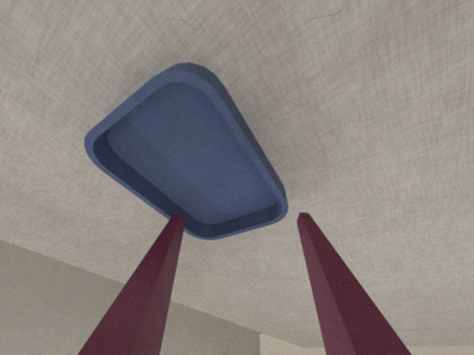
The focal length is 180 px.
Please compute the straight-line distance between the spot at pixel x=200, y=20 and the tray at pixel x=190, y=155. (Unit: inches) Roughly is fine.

Looks like 3in.

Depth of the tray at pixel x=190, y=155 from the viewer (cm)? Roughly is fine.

The tray at pixel x=190, y=155 sits about 12cm away.

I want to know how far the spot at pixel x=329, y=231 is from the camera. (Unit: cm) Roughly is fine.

18cm or so.

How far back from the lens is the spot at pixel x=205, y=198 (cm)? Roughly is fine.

15cm, roughly.

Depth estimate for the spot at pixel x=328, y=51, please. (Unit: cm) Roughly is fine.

That's 8cm.

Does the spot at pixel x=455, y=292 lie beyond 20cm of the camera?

Yes.

